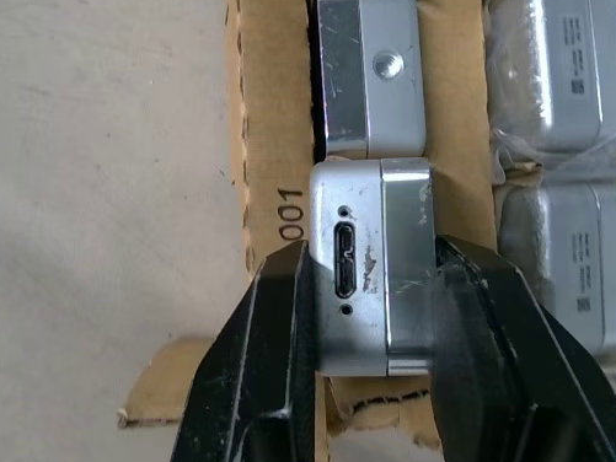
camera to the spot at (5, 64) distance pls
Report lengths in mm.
About 121 millimeters
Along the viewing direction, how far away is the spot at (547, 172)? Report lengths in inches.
About 3.9 inches
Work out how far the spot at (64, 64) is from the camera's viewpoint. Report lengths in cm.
About 12.2 centimeters
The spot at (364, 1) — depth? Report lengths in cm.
About 9.8 centimeters
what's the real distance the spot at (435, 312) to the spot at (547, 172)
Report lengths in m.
About 0.042 meters
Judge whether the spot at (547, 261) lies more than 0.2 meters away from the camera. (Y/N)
N
